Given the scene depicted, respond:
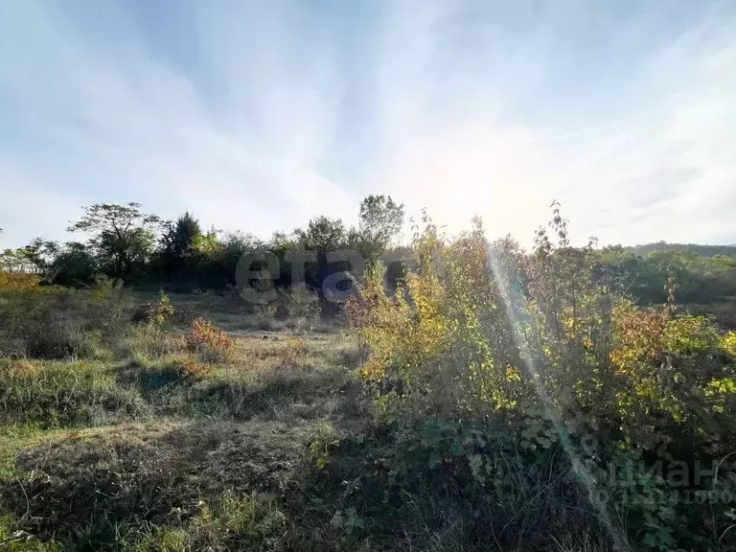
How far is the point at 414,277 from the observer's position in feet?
11.4

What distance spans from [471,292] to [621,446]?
1.15 meters

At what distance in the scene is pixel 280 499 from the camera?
2.73 metres

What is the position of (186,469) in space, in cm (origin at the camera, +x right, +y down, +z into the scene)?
(-128, 136, 301)

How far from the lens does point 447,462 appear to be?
9.14 feet

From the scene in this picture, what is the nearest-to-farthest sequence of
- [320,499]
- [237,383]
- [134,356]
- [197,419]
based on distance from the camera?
[320,499], [197,419], [237,383], [134,356]

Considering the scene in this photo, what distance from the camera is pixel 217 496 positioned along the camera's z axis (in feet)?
8.95

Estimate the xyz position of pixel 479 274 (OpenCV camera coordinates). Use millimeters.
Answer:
(743, -8, 3004)

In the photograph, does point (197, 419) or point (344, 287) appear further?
point (344, 287)

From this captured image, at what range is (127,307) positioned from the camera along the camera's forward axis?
1077 centimetres

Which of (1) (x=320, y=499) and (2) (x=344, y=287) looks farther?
(2) (x=344, y=287)

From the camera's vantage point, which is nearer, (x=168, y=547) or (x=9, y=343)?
(x=168, y=547)

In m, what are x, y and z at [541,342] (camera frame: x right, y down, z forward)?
(1.05, 0.41, 2.73)

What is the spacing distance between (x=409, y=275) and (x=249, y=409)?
2.64 metres

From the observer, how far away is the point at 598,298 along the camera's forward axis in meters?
2.59

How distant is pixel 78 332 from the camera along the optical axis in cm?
760

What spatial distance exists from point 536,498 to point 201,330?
6934 millimetres

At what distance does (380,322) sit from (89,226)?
2353 centimetres

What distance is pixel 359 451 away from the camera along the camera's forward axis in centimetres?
320

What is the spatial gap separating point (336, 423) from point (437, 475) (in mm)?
1388

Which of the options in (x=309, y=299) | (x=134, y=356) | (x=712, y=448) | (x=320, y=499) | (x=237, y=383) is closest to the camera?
(x=712, y=448)

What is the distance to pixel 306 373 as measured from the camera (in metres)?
6.14

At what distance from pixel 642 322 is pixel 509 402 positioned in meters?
0.84
